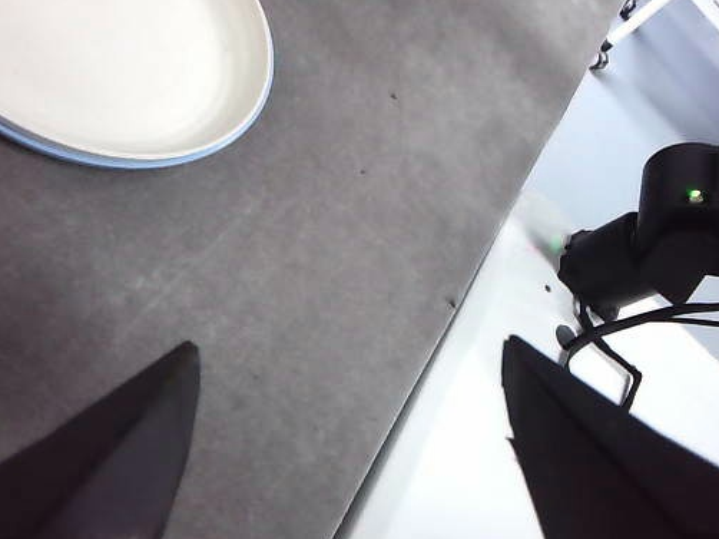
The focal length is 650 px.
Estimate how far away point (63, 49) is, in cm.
34.9
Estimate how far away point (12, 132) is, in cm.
30.7
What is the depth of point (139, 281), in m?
0.326
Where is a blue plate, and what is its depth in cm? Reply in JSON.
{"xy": [261, 103], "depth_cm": 38.6}
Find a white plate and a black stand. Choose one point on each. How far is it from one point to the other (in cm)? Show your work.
White plate: at (65, 7), depth ≈ 36.1 cm
Black stand: at (686, 237), depth ≈ 38.8 cm
Difference in the image plane ≈ 37.9 cm
Depth difference = 38.8 - 36.1 = 2.7 cm
Total distance = sqrt(difference in the image plane^2 + depth difference^2) = sqrt(37.9^2 + 2.7^2) = 38.0 cm
